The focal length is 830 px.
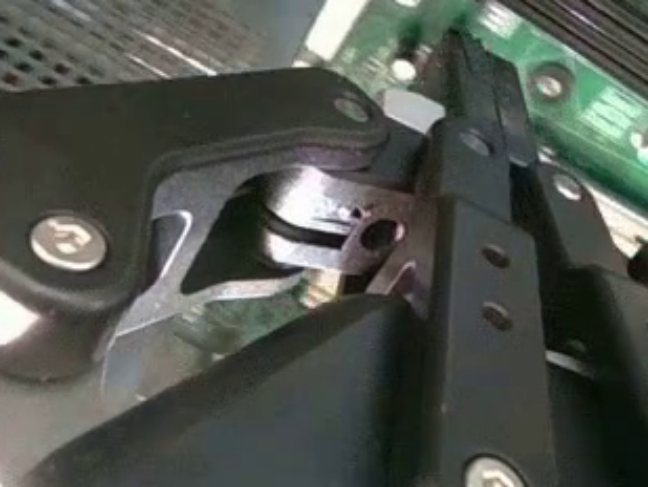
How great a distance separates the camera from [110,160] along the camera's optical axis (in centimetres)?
8.7

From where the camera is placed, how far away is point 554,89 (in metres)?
0.205

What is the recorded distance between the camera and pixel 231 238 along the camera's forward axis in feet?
0.383

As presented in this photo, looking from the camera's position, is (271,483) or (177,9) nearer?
(271,483)

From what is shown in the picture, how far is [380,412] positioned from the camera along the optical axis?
0.260 ft

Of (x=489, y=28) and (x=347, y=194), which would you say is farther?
(x=489, y=28)

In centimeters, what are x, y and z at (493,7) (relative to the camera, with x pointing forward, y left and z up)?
(19.5, -4.1, 5.7)

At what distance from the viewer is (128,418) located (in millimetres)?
70

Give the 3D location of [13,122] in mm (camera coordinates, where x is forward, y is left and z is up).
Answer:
(85, 31, 12)

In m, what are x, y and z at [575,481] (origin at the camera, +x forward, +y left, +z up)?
(0.080, -0.024, -0.023)

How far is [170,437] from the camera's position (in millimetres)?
69

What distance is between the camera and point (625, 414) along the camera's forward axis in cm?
8.6

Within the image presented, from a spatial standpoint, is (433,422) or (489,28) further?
(489,28)

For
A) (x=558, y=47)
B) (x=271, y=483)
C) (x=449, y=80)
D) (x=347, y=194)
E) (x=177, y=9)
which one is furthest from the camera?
(x=558, y=47)

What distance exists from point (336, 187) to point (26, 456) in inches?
2.20

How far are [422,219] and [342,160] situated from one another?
14 mm

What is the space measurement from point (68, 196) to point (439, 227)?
0.041 m

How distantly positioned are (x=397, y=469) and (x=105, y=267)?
31 millimetres

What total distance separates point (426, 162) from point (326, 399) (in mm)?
51

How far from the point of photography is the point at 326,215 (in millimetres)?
118

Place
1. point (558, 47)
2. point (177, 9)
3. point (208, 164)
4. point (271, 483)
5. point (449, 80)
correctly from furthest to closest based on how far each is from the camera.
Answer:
point (558, 47), point (177, 9), point (449, 80), point (208, 164), point (271, 483)

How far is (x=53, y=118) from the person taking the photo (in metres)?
0.088

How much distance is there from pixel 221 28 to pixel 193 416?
0.379 feet
